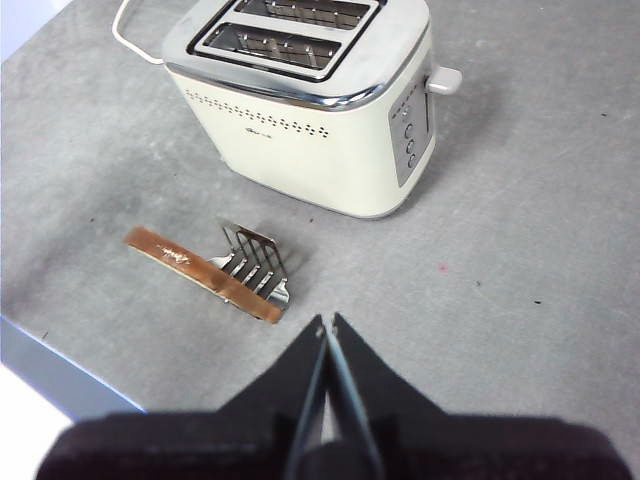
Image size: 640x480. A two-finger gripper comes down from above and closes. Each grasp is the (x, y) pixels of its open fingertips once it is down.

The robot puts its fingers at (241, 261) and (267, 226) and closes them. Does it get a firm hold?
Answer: Yes

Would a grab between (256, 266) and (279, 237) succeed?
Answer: Yes

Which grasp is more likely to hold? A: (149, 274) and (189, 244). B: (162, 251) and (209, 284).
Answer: A

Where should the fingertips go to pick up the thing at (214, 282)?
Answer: [[169, 287], [196, 245]]

